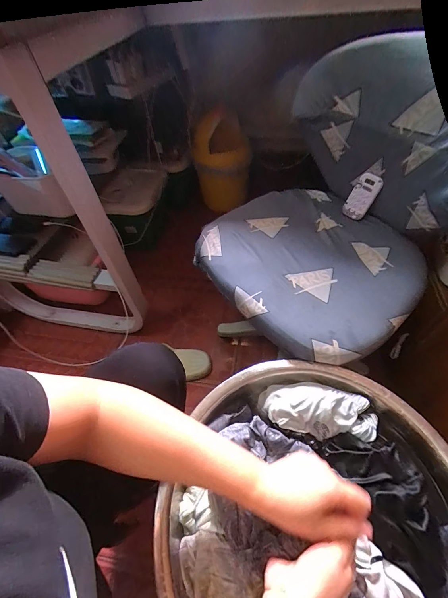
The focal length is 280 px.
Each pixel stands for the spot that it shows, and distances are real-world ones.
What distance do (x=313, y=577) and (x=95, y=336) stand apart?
858 mm

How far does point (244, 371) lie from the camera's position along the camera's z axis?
443mm

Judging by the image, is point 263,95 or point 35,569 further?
point 263,95

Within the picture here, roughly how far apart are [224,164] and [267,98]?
0.343 metres

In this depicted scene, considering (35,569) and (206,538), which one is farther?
(206,538)

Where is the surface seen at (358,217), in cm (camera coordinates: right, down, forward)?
(27.6, -16.7, 57.8)

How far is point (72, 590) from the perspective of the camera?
0.206m

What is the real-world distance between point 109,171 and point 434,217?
0.957 meters

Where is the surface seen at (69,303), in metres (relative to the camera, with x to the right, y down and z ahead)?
(-0.543, 0.016, 0.987)

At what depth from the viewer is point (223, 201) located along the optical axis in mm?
1349

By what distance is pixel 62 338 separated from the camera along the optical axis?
0.951 meters

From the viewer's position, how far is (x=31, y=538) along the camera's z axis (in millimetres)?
200

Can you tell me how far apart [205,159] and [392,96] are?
74.7 centimetres

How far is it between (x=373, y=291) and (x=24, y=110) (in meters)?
0.584

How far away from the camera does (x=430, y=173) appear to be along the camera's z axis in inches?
17.96

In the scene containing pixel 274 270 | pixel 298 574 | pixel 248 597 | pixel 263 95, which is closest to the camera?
pixel 298 574

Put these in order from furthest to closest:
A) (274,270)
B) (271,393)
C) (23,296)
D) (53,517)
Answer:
(23,296) → (274,270) → (271,393) → (53,517)

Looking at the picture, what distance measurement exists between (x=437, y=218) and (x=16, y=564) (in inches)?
25.39

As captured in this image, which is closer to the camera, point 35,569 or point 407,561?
point 35,569

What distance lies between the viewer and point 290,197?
2.113 feet

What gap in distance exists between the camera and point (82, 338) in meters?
0.944

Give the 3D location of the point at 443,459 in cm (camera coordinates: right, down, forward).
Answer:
(28.0, 20.4, 35.9)

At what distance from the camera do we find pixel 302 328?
442mm
